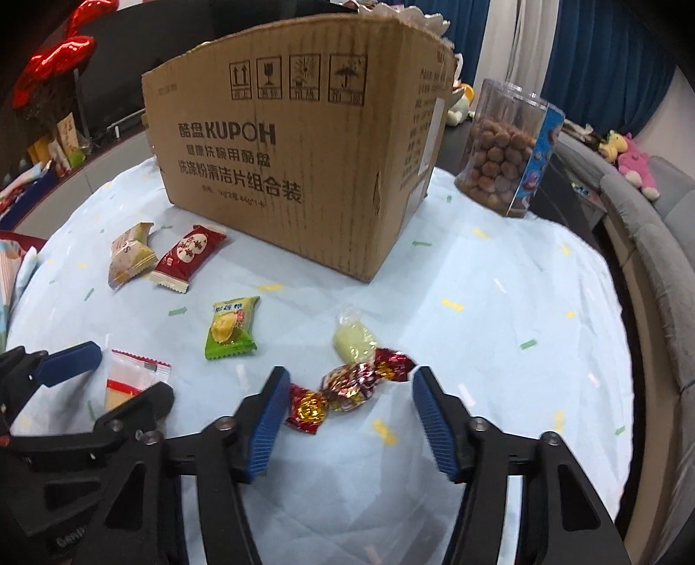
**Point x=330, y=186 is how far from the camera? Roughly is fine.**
roughly 5 in

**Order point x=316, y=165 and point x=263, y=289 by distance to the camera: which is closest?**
point x=316, y=165

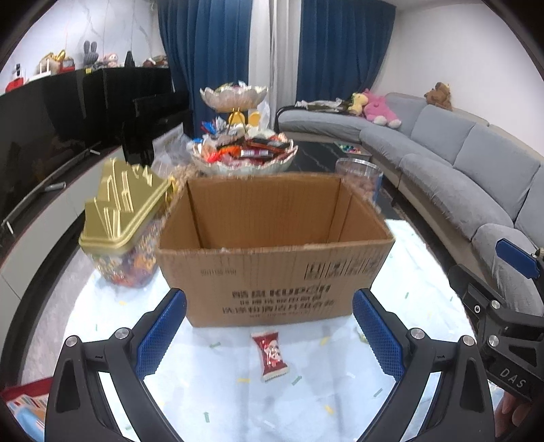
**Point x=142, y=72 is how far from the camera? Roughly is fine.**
roughly 53 in

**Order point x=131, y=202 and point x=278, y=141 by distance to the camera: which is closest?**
point x=131, y=202

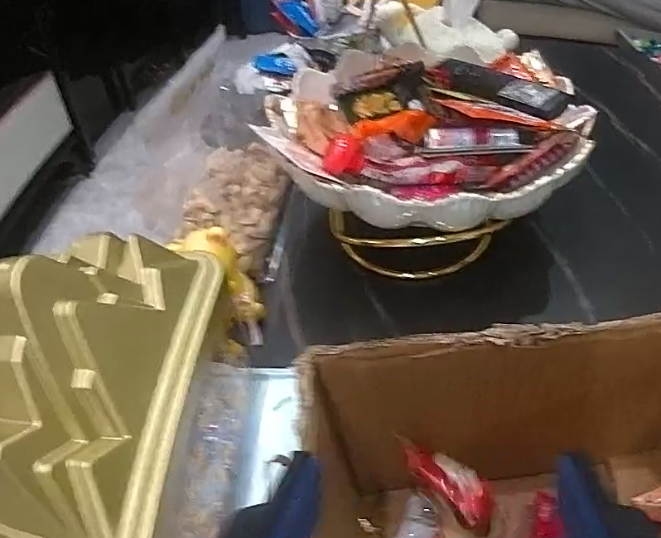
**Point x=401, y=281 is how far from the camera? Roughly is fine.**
roughly 17 in

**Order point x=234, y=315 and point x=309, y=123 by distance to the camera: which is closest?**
point x=234, y=315

